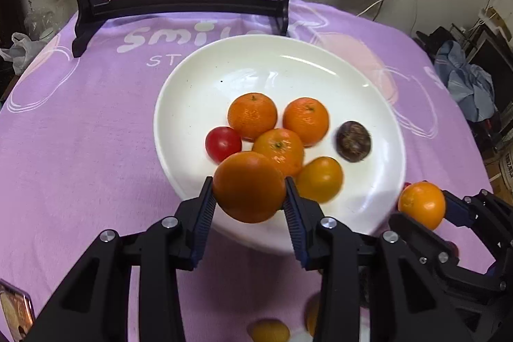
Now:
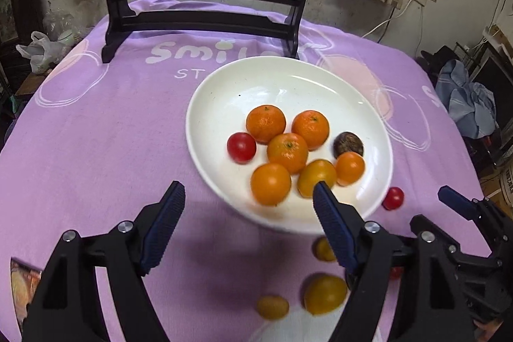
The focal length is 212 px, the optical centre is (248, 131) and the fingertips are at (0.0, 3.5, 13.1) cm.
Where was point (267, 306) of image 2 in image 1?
[263, 335]
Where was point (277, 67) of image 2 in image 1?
[265, 47]
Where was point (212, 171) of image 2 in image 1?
[186, 177]
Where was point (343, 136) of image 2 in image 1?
[347, 127]
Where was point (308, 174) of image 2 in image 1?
[308, 177]
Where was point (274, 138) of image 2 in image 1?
[261, 135]
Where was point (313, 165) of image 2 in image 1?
[314, 165]
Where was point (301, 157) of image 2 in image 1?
[295, 158]
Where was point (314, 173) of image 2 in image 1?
[317, 175]
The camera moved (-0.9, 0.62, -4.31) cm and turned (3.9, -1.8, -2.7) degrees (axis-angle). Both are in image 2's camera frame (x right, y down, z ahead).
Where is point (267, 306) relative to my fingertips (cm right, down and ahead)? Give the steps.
In image 1: (263, 335)
Lens distortion: too large to triangulate
Estimated depth ≈ 12.8 cm
Right of the camera ≈ 1.6 cm
Down from the camera ≈ 14.3 cm
From the fingertips = (right, down, depth) - fingertips = (1.6, 14.3, 12.8) - (0.0, 3.5, 13.1) = (1.6, 10.8, -0.3) cm
Is that point where the fingertips would close? no
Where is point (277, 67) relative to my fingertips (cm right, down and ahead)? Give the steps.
In image 1: (265, 47)
Lens distortion: small
With the camera's turn undone = (265, 47) rotated by (-3.9, 1.8, 2.7) degrees = (275, 64)
Parallax in y = 64 - 67 = -3 px, too small to triangulate
Estimated depth ≈ 30.8 cm
Right of the camera ≈ 4.4 cm
Down from the camera ≈ -9.6 cm
From the fingertips = (right, down, depth) - fingertips = (4.4, -9.6, 30.8) - (0.0, 3.5, 13.1) = (4.4, -13.1, 17.7) cm
Is that point where the fingertips would close? no
